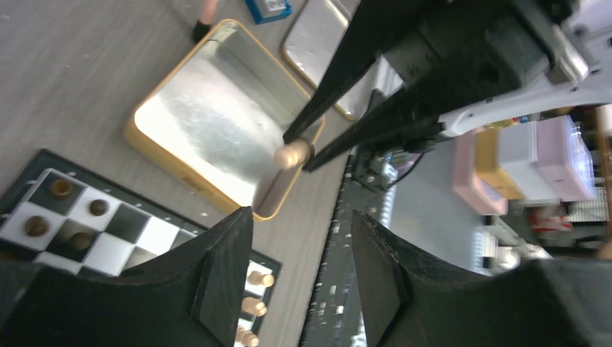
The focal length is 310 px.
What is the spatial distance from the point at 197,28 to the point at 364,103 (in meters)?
0.324

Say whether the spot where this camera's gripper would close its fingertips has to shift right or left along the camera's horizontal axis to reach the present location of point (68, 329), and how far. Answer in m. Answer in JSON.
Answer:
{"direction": "left", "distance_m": 0.026}

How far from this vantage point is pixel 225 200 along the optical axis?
34.4 cm

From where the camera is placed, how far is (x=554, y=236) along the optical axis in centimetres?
301.0

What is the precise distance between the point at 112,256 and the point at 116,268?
1.2 centimetres

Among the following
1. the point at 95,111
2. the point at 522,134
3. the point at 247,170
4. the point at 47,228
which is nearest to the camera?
the point at 47,228

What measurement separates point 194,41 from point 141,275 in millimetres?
395

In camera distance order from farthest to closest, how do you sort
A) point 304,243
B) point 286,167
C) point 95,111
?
1. point 304,243
2. point 95,111
3. point 286,167

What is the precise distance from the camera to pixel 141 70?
1.151 feet

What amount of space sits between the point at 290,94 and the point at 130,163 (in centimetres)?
22.3

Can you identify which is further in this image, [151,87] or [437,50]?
[151,87]

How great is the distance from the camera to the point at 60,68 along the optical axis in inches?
11.95

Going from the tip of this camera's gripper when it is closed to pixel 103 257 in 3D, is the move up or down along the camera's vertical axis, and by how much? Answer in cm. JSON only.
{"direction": "down", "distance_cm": 6.0}

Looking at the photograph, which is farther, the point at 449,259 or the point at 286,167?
the point at 449,259

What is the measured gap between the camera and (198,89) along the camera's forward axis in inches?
15.20

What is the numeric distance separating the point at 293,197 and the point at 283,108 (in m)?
0.134

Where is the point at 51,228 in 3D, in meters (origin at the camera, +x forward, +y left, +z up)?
(0.269, 0.222, -0.047)

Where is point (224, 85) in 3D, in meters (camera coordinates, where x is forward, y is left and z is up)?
(0.411, 0.107, 0.116)

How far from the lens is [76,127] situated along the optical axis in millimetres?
305

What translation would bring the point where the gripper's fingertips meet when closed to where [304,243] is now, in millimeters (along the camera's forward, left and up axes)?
(310, -2, -83)

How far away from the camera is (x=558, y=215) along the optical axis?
10.111 feet

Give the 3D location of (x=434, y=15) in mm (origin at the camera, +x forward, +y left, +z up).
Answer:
(125, -52, 64)

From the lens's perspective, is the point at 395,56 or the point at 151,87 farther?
the point at 151,87

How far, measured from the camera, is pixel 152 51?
36.1 cm

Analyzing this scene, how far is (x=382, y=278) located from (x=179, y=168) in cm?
29.3

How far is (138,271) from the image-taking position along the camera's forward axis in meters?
0.074

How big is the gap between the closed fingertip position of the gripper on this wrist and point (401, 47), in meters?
0.101
